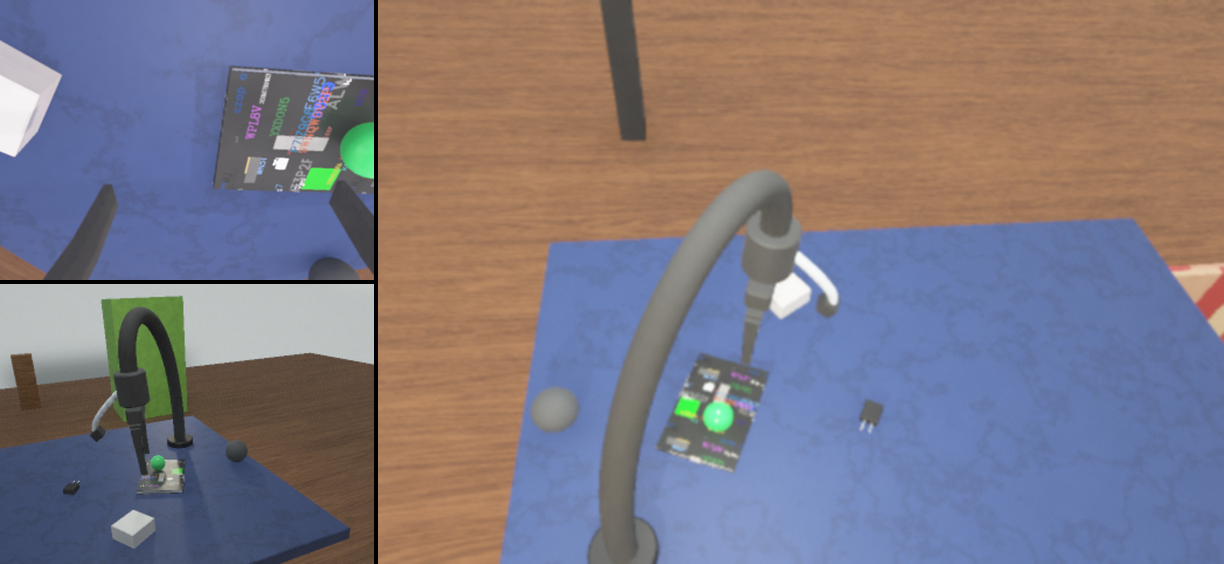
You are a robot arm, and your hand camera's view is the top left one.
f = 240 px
**Question:** I need the approach-axis distance from the fingertips to the book. Use inches.
**Answer:** Approximately 3.3 in

**Question:** What's the fingertip-to-target distance if the target is the block (inches)?
**Answer:** Approximately 5.7 in

**Question:** Side of the book with respect to the end effector: left or right?
**Answer:** Right

